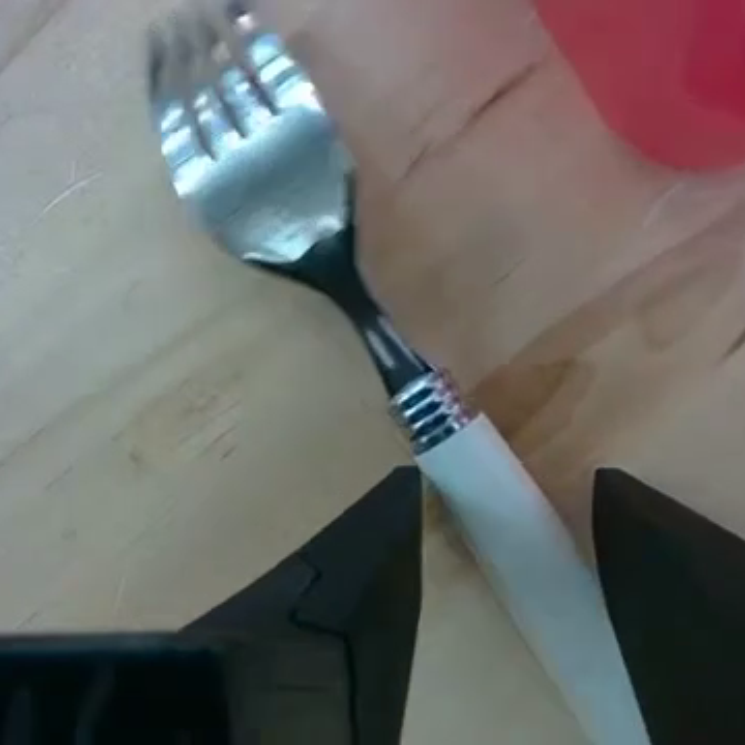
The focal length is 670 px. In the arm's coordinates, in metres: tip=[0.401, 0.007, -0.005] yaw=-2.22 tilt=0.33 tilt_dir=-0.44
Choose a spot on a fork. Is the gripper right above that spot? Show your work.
Fork: pixel (261, 166)
Where the gripper would land: (510, 495)
Gap right in the image ≈ -0.037 m
Gap up in the image ≈ 0.051 m
Image right, in the arm's axes = (cos(yaw), sin(yaw)) = (cos(-2.22), sin(-2.22)) = (-0.605, -0.797)
Image up, in the arm's axes = (-sin(yaw), cos(yaw)) = (0.797, -0.605)
Move = gap right × image right + gap up × image up = -0.037 × (-0.605, -0.797) + 0.051 × (0.797, -0.605) = (0.063, -0.001) m
Target = tip + move = (0.401, 0.007) + (0.063, -0.001) = (0.464, 0.006) m
Length of the move = √(0.063² + (-0.001)²) = 0.063 m
Lined up (within 0.02 m)? 0.063 ≥ 0.02, so no
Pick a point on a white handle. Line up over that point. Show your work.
White handle: pixel (541, 578)
Where the gripper would land: (510, 495)
Gap right in the image ≈ 0.005 m
Gap up in the image ≈ -0.011 m
Image right, in the arm's axes = (cos(yaw), sin(yaw)) = (cos(-2.22), sin(-2.22)) = (-0.605, -0.797)
Image up, in the arm's axes = (-sin(yaw), cos(yaw)) = (0.797, -0.605)
Move = gap right × image right + gap up × image up = 0.005 × (-0.605, -0.797) + (-0.011) × (0.797, -0.605) = (-0.012, 0.003) m
Target = tip + move = (0.401, 0.007) + (-0.012, 0.003) = (0.389, 0.010) m
Length of the move = √((-0.012)² + 0.003²) = 0.012 m
Lined up to begin with (within 0.02 m)? 0.012 < 0.02, so yes
